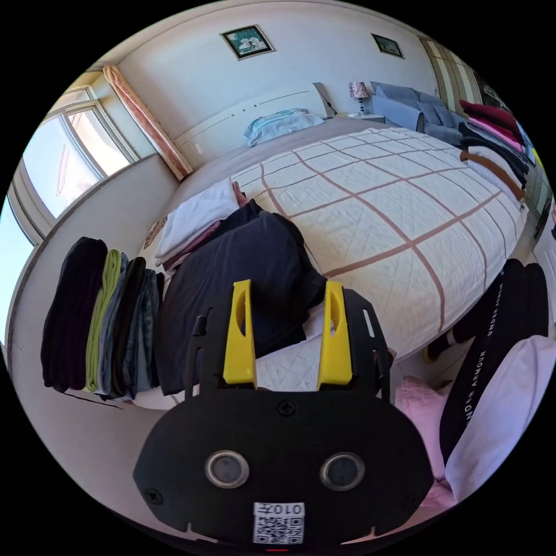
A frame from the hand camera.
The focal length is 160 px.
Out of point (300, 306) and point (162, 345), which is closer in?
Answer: point (300, 306)
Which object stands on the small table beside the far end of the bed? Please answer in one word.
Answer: Lamp
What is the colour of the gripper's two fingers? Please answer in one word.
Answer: Yellow
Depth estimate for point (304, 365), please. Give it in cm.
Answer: 23 centimetres
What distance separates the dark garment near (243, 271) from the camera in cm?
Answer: 23 centimetres
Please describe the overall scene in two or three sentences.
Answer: The photo shows a bedroom through a wide fisheye lens, with a black gripper with yellow fingers in the foreground. Several stacks of folded clothes rest around a large bed with a checked cover, and a person is partly visible at the right. A window with a curtain is on the left, and two framed pictures hang on the far wall.
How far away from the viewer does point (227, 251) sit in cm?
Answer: 28 centimetres
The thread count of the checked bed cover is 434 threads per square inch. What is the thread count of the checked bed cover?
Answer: 434 threads per square inch
